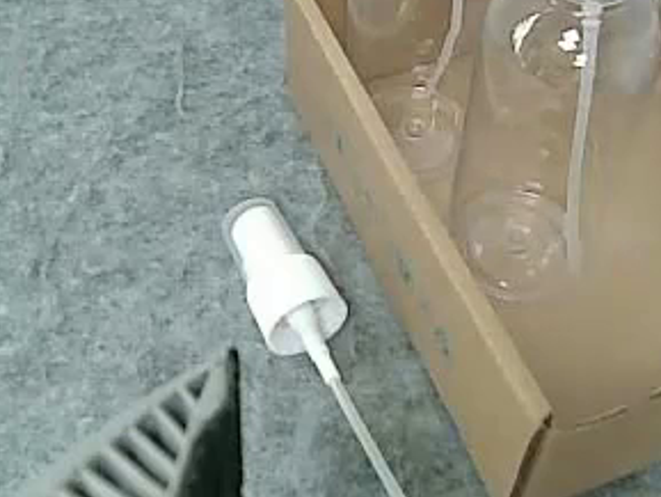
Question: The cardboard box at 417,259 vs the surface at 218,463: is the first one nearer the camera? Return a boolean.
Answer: False

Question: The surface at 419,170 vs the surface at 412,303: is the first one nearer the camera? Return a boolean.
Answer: False

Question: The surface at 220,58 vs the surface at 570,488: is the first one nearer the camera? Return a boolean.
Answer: False

